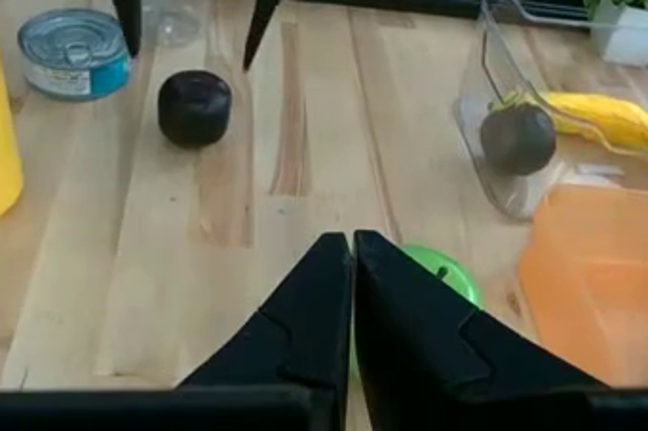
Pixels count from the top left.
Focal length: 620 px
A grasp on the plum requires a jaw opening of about 5.1 cm.
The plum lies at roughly 43.5 cm from the camera.
